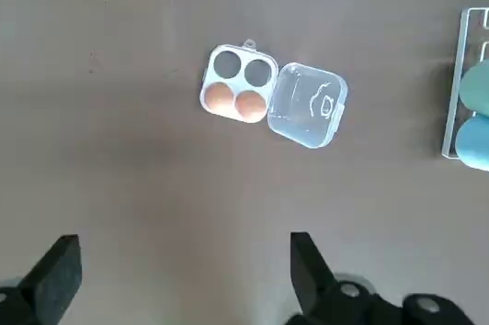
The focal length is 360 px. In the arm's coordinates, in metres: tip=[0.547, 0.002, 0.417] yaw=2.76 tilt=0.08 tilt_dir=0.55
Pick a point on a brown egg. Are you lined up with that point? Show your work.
Brown egg: pixel (250, 104)
Where the gripper would land: (214, 103)
Offset right in the image ≈ 0.052 m
Offset up in the image ≈ -0.001 m
Image right, in the arm's axes = (cos(yaw), sin(yaw)) = (cos(2.76), sin(2.76)) = (-0.928, 0.372)
Image up, in the arm's axes = (-sin(yaw), cos(yaw)) = (-0.372, -0.928)
Move = offset right * image right + offset up * image up = 0.052 * (-0.928, 0.372) + (-0.001) * (-0.372, -0.928) = (-0.048, 0.020) m
Goal = tip + move = (0.547, 0.002) + (-0.048, 0.020) = (0.499, 0.022) m
Length of the move = sqrt((-0.048)^2 + 0.020^2) = 0.052 m
Lined up (within 0.02 m)? 0.052 >= 0.02, so no
